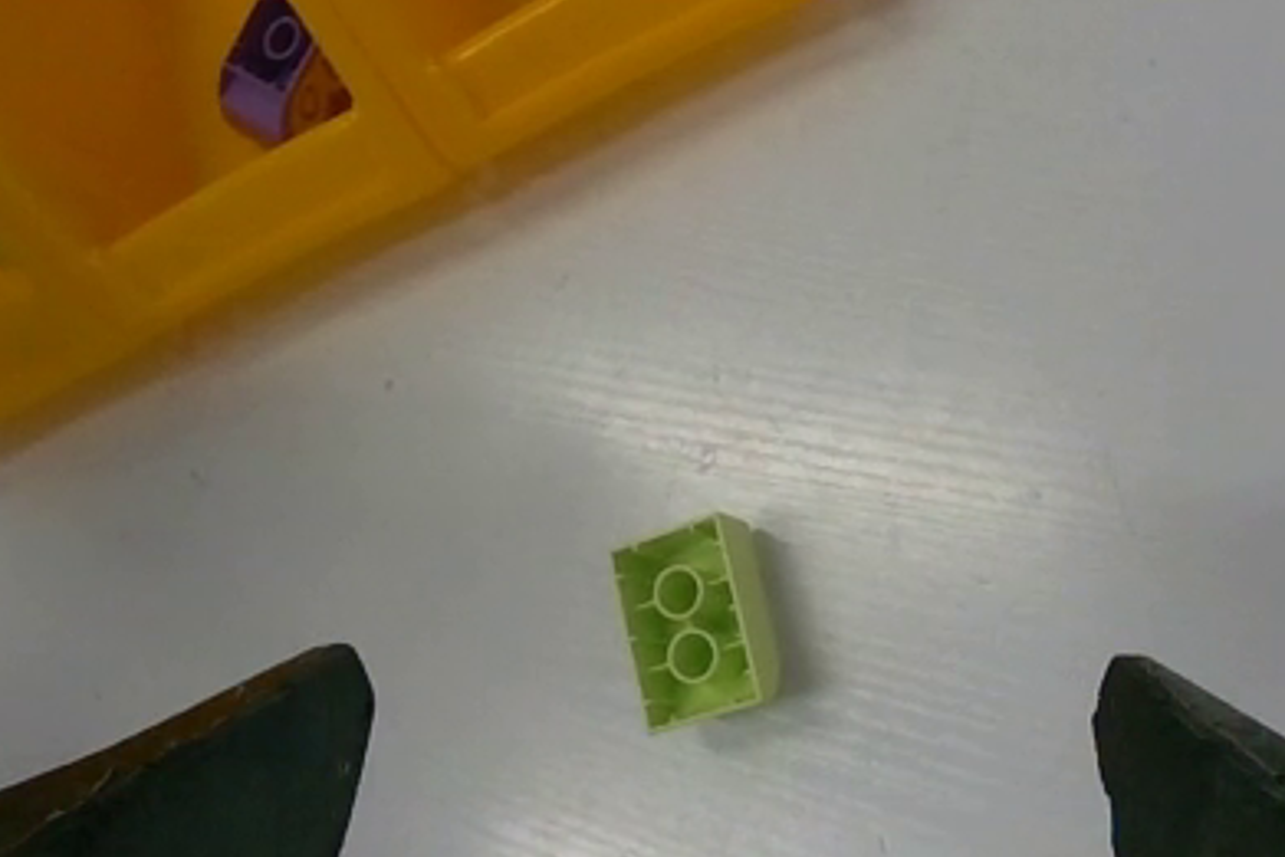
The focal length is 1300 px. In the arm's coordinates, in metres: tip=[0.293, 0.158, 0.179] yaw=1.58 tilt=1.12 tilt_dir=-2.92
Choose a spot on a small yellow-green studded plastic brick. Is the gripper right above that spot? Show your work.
Small yellow-green studded plastic brick: pixel (691, 592)
Spot straight below the gripper: (1039, 731)
Offset right in the picture ≈ -0.082 m
Offset up in the picture ≈ 0.034 m
Picture right, in the arm's axes = (cos(yaw), sin(yaw)) = (cos(1.58), sin(1.58)) = (-0.009, 1.000)
Picture up, in the arm's axes = (-sin(yaw), cos(yaw)) = (-1.000, -0.009)
Move = offset right × picture right + offset up × picture up = -0.082 × (-0.009, 1.000) + 0.034 × (-1.000, -0.009) = (-0.033, -0.082) m
New position = tip + move = (0.293, 0.158) + (-0.033, -0.082) = (0.260, 0.076) m
Distance to move = √((-0.033)² + (-0.082)²) = 0.088 m
Lined up (within 0.02 m)? 0.088 ≥ 0.02, so no
